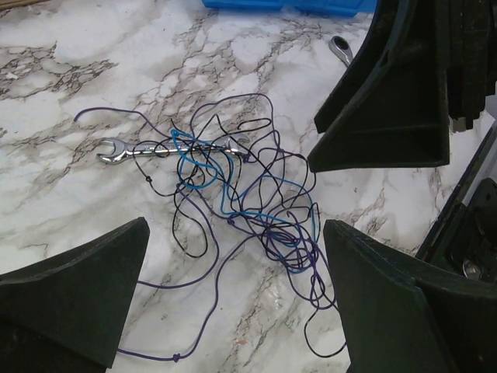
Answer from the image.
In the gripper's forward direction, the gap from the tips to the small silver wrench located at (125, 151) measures 4.9 in.
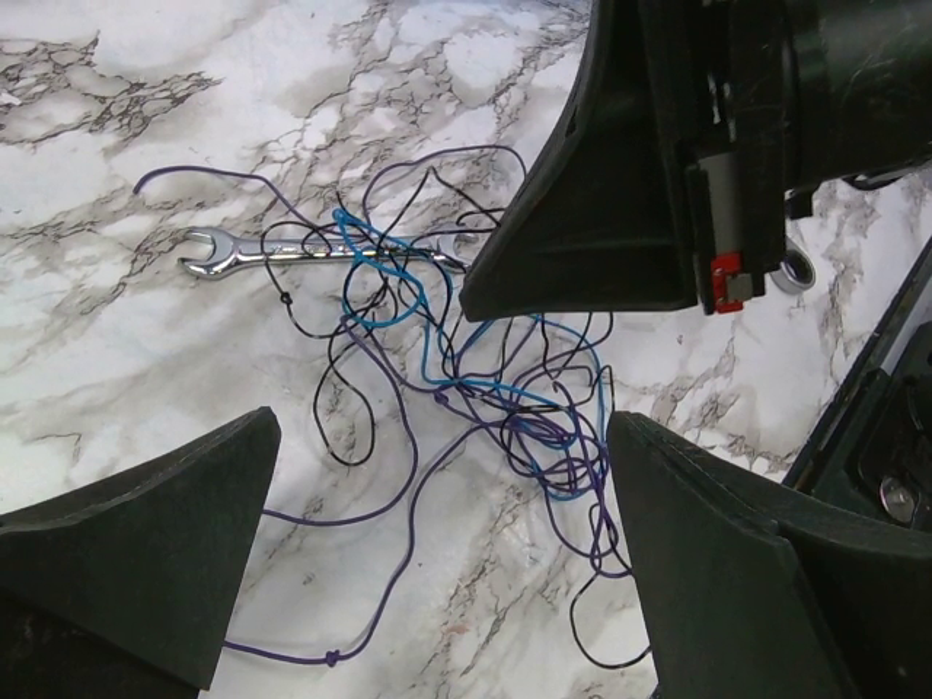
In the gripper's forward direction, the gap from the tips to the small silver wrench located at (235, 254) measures 4.9 in.
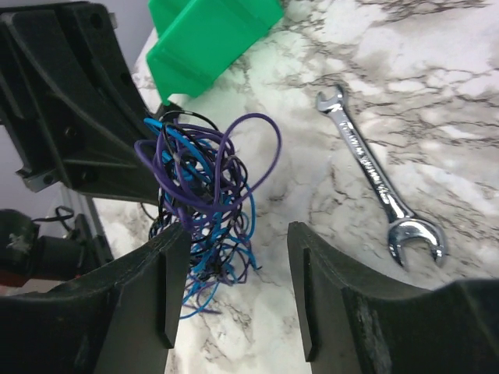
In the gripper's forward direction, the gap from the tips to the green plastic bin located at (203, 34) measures 9.4 in.
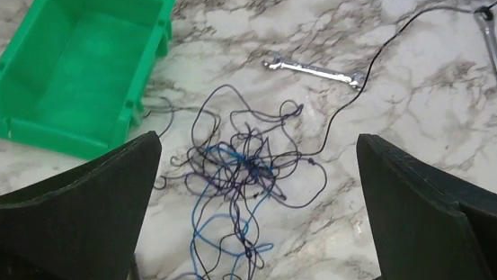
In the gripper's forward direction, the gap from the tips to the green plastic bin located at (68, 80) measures 7.2 in.
